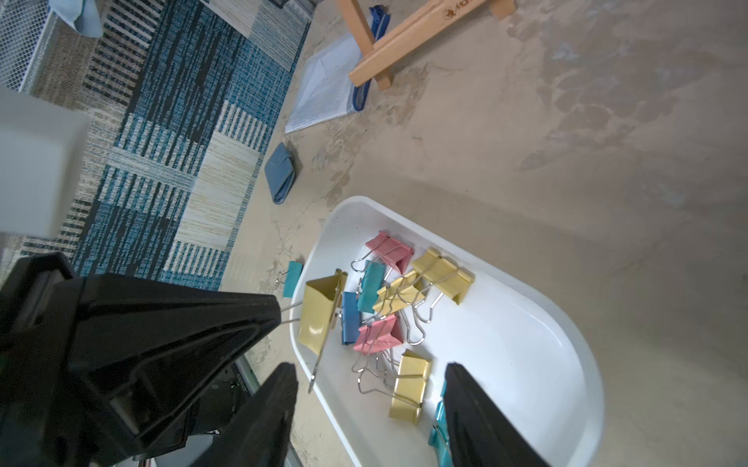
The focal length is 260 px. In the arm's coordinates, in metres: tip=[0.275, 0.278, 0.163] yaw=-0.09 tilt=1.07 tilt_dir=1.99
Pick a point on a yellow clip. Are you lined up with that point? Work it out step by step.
Yellow clip: pixel (440, 271)
Going straight down, the gripper lands at: (502, 367)
Error right in the image ≈ -0.035 m
Error up in the image ≈ 0.071 m
Image right, in the arm's axes = (cos(yaw), sin(yaw)) = (cos(-0.09), sin(-0.09)) = (0.996, -0.090)
Image up, in the arm's axes = (-sin(yaw), cos(yaw)) = (0.090, 0.996)
Move = error right × image right + error up × image up = -0.035 × (0.996, -0.090) + 0.071 × (0.090, 0.996) = (-0.028, 0.074) m
Goal = tip + move = (0.275, 0.278) + (-0.028, 0.074) = (0.247, 0.352) m
Distance to move = √((-0.028)² + 0.074²) = 0.079 m
Lined up (within 0.02 m)? 0.079 ≥ 0.02, so no
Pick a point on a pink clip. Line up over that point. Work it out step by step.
Pink clip: pixel (380, 336)
Going straight down, the gripper lands at: (502, 367)
Error right in the image ≈ -0.101 m
Error up in the image ≈ 0.022 m
Image right, in the arm's axes = (cos(yaw), sin(yaw)) = (cos(-0.09), sin(-0.09)) = (0.996, -0.090)
Image up, in the arm's axes = (-sin(yaw), cos(yaw)) = (0.090, 0.996)
Move = error right × image right + error up × image up = -0.101 × (0.996, -0.090) + 0.022 × (0.090, 0.996) = (-0.099, 0.031) m
Goal = tip + move = (0.275, 0.278) + (-0.099, 0.031) = (0.176, 0.309) m
Distance to move = √((-0.099)² + 0.031²) = 0.104 m
Already lined up (within 0.02 m)? 0.104 ≥ 0.02, so no
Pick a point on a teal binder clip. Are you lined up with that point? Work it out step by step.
Teal binder clip: pixel (375, 269)
Going straight down, the gripper lands at: (502, 367)
Error right in the image ≈ -0.109 m
Error up in the image ≈ 0.086 m
Image right, in the arm's axes = (cos(yaw), sin(yaw)) = (cos(-0.09), sin(-0.09)) = (0.996, -0.090)
Image up, in the arm's axes = (-sin(yaw), cos(yaw)) = (0.090, 0.996)
Move = error right × image right + error up × image up = -0.109 × (0.996, -0.090) + 0.086 × (0.090, 0.996) = (-0.101, 0.095) m
Goal = tip + move = (0.275, 0.278) + (-0.101, 0.095) = (0.174, 0.373) m
Distance to move = √((-0.101)² + 0.095²) = 0.139 m
Lined up (within 0.02 m)? 0.139 ≥ 0.02, so no
